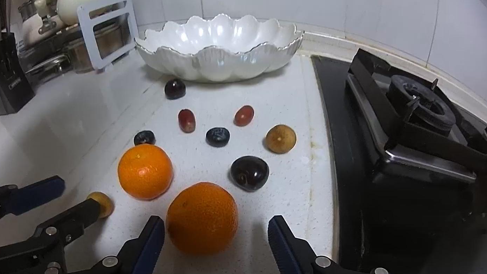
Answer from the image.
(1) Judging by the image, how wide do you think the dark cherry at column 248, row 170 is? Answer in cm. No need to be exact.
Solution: 3 cm or so.
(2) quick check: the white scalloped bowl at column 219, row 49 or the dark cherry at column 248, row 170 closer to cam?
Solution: The dark cherry is nearer.
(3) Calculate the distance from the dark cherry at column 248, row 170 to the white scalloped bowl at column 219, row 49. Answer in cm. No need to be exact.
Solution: Close to 14 cm.
